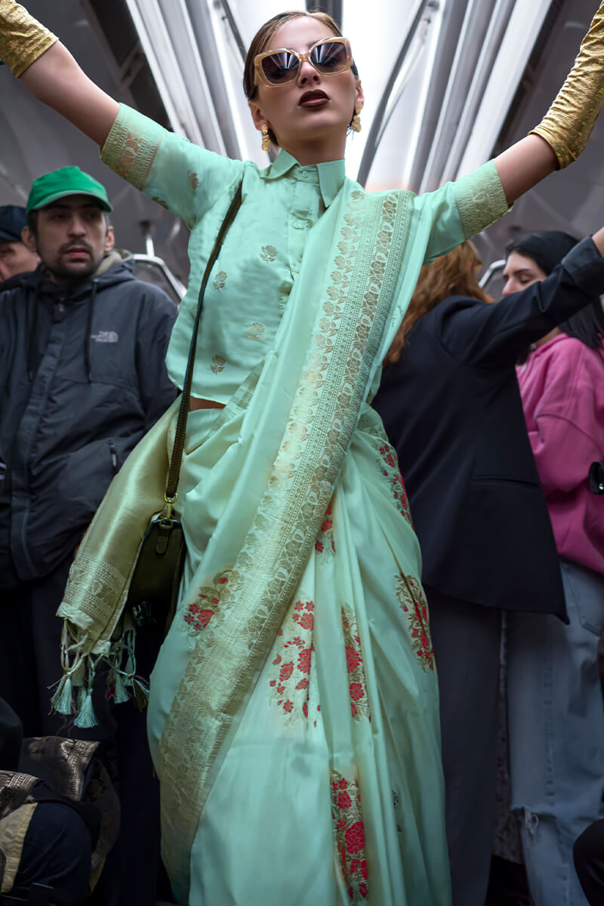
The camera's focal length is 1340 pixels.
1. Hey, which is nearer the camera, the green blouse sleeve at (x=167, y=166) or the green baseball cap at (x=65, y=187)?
green blouse sleeve
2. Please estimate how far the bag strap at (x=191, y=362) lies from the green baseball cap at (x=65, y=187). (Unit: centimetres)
126.4
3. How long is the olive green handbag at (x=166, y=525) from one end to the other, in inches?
27.7
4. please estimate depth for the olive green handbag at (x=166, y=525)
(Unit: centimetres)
210.7
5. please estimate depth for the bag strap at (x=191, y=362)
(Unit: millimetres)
2139
